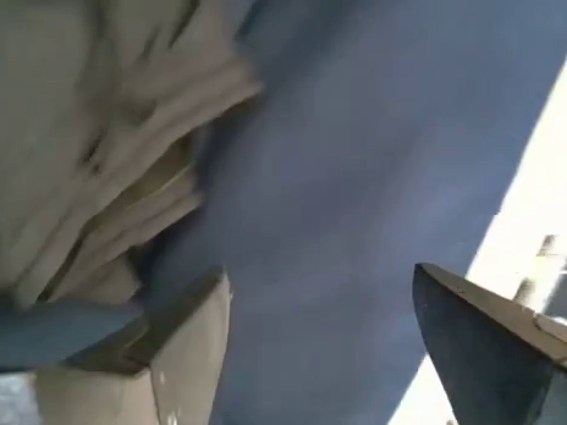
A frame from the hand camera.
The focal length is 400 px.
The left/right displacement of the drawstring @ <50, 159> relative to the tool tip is 13.1 cm left.
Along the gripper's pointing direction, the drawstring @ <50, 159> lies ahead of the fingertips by 10.7 cm.
